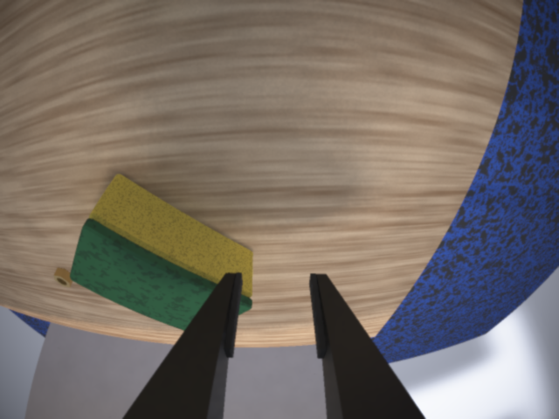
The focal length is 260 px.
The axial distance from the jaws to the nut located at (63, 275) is 31 millimeters.
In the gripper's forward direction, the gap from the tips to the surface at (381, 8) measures 18 millimeters.
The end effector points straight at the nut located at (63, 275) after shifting 174 millimeters to the left and 47 millimeters down.
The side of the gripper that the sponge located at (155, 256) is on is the left.
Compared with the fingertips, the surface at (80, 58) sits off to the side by 77 millimeters to the left.
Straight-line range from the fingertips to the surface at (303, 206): 39 millimeters.
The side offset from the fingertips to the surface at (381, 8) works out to 37 millimeters to the right.
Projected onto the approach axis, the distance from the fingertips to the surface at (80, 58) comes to 15 millimeters.
